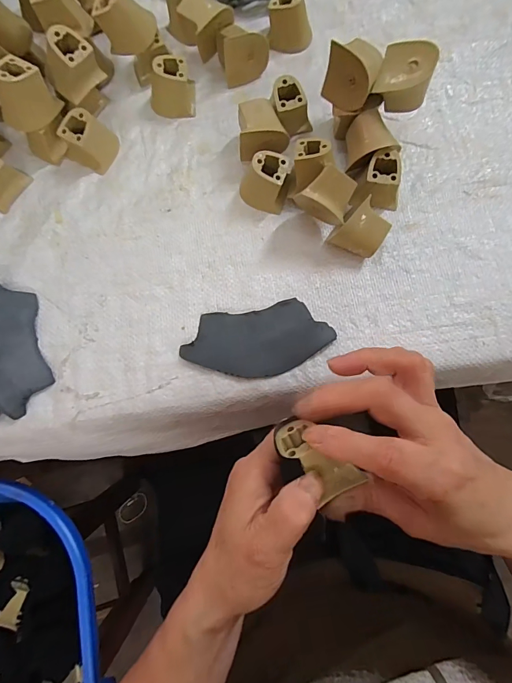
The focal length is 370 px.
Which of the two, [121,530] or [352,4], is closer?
[352,4]

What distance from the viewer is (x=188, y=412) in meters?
0.319

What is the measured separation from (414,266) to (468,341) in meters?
0.080

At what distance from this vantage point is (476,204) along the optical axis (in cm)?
34.0

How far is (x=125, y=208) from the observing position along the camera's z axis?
34.9 centimetres

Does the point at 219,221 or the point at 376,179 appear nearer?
the point at 376,179

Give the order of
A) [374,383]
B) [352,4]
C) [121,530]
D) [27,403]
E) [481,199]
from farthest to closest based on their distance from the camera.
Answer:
[121,530], [352,4], [481,199], [27,403], [374,383]

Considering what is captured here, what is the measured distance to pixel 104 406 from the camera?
12.23 inches

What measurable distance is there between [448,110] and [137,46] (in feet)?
1.005

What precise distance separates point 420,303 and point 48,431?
0.339 meters

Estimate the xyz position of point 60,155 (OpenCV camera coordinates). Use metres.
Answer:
(-0.192, -0.183, 0.360)

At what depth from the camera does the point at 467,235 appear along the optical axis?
33.4 cm

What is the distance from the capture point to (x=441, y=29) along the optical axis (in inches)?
14.85

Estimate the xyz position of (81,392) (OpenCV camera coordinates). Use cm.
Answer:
(-14.8, 4.3, 31.1)

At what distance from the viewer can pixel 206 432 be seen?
35.3 cm

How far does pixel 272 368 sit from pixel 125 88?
32.7 centimetres

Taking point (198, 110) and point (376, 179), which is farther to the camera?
point (198, 110)

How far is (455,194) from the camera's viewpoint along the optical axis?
13.49 inches

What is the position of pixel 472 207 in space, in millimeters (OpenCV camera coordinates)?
(201, -125, 340)

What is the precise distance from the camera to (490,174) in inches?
13.48

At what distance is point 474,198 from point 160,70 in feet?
1.032

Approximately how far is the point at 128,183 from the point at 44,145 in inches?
3.35

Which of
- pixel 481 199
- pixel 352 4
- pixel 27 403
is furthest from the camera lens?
pixel 352 4
